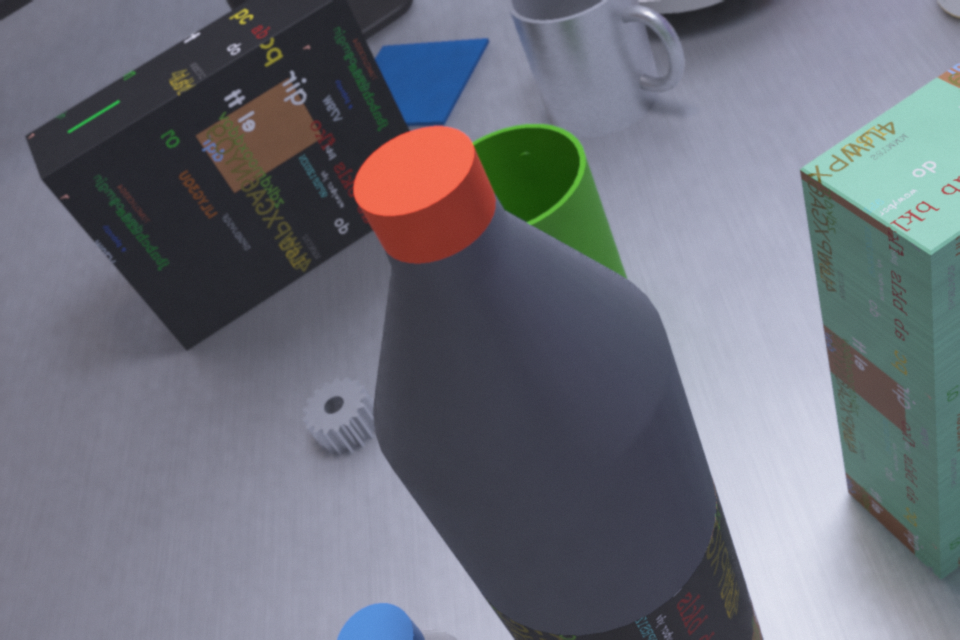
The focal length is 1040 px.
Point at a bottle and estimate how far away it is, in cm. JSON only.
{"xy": [541, 416], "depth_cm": 25.8}
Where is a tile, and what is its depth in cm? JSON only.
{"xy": [429, 76], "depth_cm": 84.1}
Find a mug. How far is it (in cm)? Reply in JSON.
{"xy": [595, 61], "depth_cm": 68.0}
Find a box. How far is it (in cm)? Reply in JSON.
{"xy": [226, 159], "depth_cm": 65.6}
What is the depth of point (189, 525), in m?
0.616
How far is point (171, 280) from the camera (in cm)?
68.5
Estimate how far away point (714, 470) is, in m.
0.522
